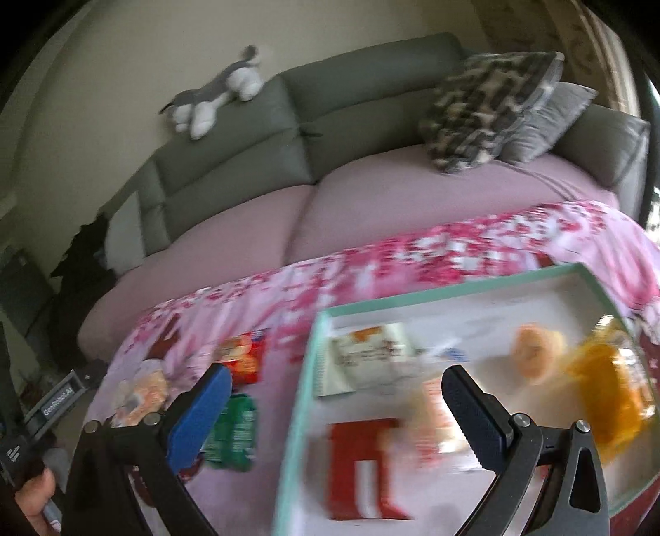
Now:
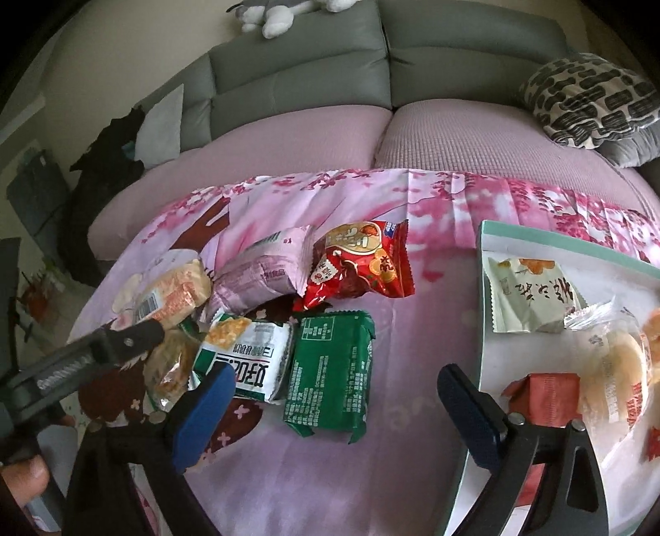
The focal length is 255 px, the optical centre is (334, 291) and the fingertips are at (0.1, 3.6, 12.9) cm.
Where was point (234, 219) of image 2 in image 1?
[182, 333]
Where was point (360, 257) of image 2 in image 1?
[231, 362]
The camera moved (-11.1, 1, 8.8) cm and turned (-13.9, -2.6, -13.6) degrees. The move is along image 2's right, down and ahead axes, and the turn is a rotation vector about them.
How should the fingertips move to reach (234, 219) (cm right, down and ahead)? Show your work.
In image 1: (182, 333)
Lens distortion: too large to triangulate
Depth by eye ≈ 28.6 cm
Right of the camera ≈ -12.2 cm
Down from the camera ≈ -8.8 cm
Offset = (right, down, depth) − fingertips = (-12.2, -8.8, 28.6) − (0.1, 3.6, 12.9) = (-12.3, -12.4, 15.7) cm
Would the fingertips close on that exact spot? no
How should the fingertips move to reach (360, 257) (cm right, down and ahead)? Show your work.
In image 1: (231, 362)
Lens distortion: too large to triangulate
Depth by eye ≈ 14.9 cm
Right of the camera = (x − centre x) × depth ÷ focal length = (360 − 334) × 14.9 ÷ 255 = 1.5 cm
Down from the camera = (y − centre y) × depth ÷ focal length = (257 − 291) × 14.9 ÷ 255 = -2.0 cm
Offset = (right, down, depth) − fingertips = (1.5, -2.0, 14.9) − (0.1, 3.6, 12.9) = (1.4, -5.6, 2.0) cm
Would the fingertips close on that exact spot? no
